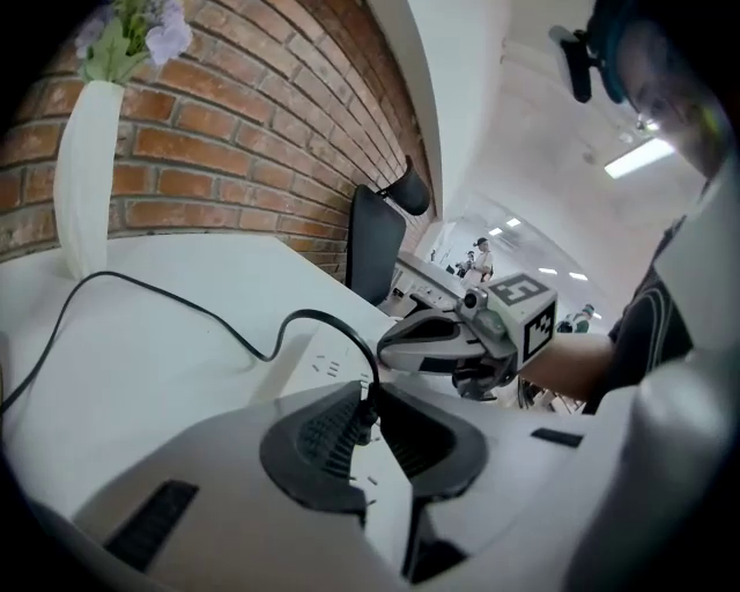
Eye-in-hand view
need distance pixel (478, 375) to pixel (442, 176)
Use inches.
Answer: Approximately 53.0 inches
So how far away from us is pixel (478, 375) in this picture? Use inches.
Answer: Approximately 6.6 inches
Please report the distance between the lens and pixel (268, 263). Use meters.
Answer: Approximately 0.310 meters
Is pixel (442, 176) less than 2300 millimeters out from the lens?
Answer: Yes
